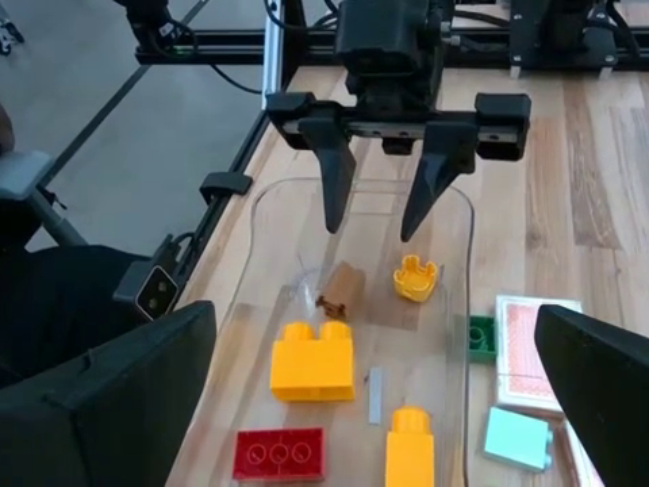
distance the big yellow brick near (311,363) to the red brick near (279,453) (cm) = 6.7
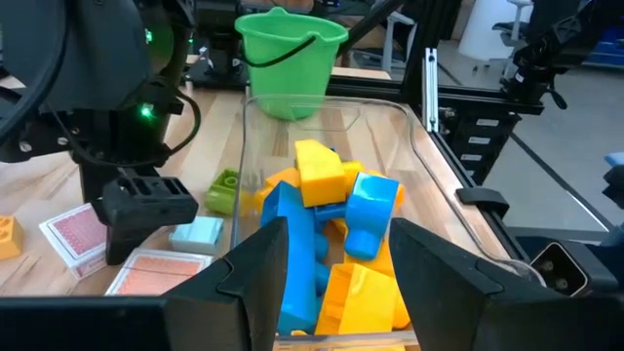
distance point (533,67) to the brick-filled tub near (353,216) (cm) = 58.6
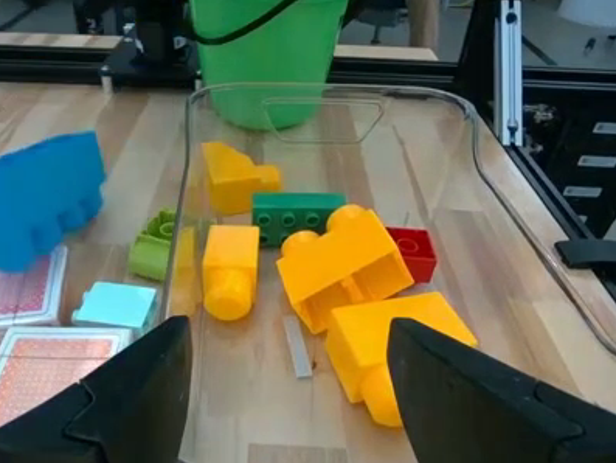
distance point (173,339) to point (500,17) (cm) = 56.3
